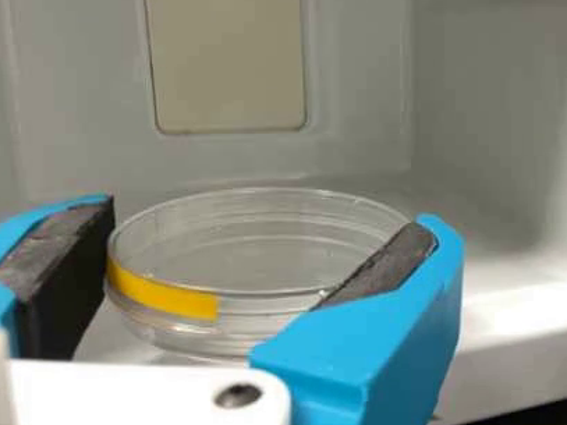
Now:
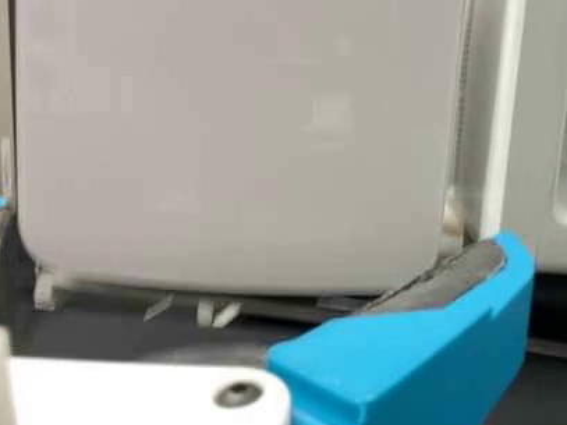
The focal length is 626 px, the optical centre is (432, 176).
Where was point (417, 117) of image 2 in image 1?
out of view
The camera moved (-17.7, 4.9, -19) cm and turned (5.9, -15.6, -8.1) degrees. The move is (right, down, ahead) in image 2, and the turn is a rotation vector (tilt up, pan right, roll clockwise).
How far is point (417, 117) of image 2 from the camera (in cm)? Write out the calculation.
Match in image 1: out of view, so can't triangulate
Depth by eye ≈ 34.2 cm
